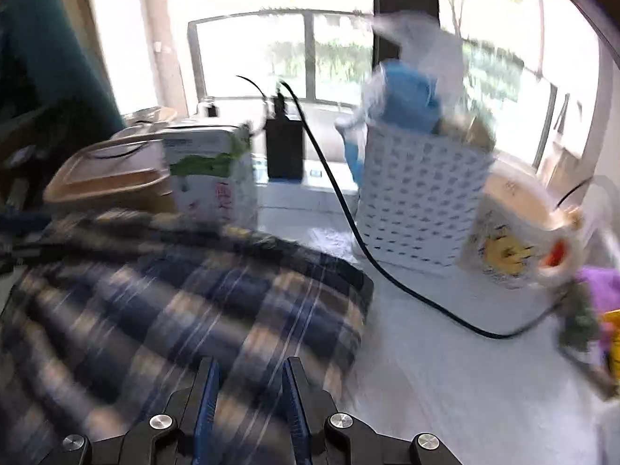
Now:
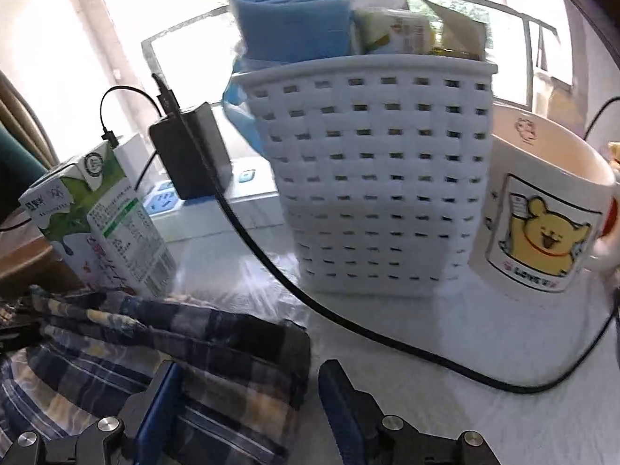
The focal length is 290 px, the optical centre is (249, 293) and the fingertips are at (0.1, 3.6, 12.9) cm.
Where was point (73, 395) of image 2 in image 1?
[203, 291]
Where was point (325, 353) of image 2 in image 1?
[377, 298]
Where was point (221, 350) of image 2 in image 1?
[331, 273]
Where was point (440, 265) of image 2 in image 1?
[441, 255]
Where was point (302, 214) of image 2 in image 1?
[375, 206]
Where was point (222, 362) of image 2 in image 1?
[331, 281]
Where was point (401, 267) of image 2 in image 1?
[419, 251]
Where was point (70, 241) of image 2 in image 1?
[194, 180]
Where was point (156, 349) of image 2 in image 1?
[280, 265]
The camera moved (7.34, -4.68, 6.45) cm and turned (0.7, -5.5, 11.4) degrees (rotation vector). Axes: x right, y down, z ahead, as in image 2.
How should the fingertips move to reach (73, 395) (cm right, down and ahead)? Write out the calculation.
Same point in image 1: (203, 291)
Lens distortion: too large to triangulate
Estimated depth ≈ 12.6 cm
Right of the camera ≈ -9.3 cm
Down from the camera ≈ 5.4 cm
From the fingertips = (right, down, depth) - fingertips = (-9.3, 5.4, 12.6) - (0.1, 3.6, 12.9) = (-9.4, 1.8, -0.3) cm
Is that point where the fingertips would close? no
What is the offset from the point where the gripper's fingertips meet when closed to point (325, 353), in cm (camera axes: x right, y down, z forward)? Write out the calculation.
Same point in image 1: (377, 298)
Lens distortion: small
Corrected for the turn = (377, 298) rotated by (-0.7, 5.5, -11.4) degrees = (410, 272)
Disparity in x = 410 - 325 = 85 px
Pixels from centre = 410 - 249 = 161 px
Depth = (focal length × move right - pixels from centre × move ahead) / disparity = (290 × 7.34 - 161 × 6.45) / 85 = (2128.6 - 1038.45) / 85 = 1090.15 / 85 = 12.8 cm
Right of the camera ≈ 3.5 cm
Down from the camera ≈ 2.8 cm
From the fingertips = (right, down, depth) - fingertips = (3.5, 2.8, 12.8) - (0.1, 3.6, 12.9) = (3.4, -0.8, -0.1) cm
Is that point where the fingertips would close? maybe
